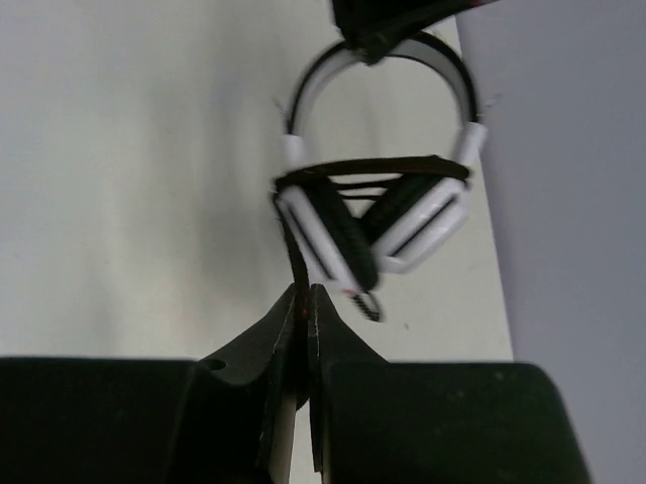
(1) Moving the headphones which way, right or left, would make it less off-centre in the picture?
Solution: left
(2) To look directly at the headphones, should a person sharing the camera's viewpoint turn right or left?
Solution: right
